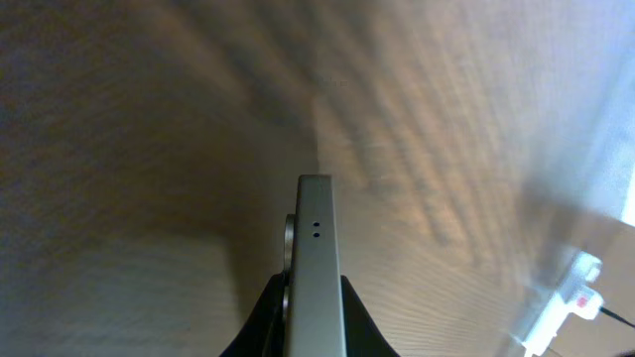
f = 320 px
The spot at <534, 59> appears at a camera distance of 17.6 centimeters.
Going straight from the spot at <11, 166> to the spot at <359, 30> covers 9.0 centimeters.
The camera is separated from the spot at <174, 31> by 6.8 centimeters.
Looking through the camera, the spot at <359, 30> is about 9.7 centimeters away.
